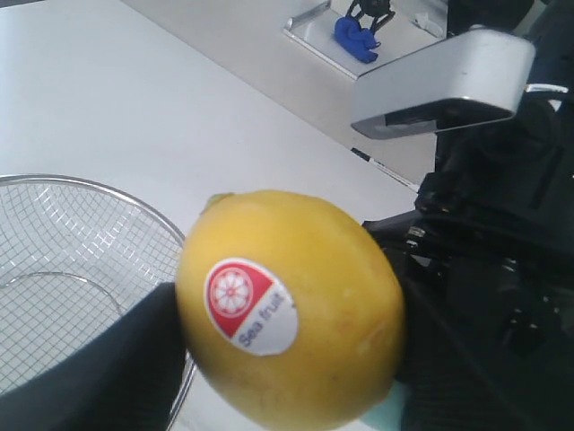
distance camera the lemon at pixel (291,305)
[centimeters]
9.1 cm
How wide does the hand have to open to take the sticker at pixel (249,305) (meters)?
0.023 m
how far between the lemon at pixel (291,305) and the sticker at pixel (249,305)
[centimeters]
0.9 cm
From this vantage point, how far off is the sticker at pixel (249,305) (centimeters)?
9.1 cm
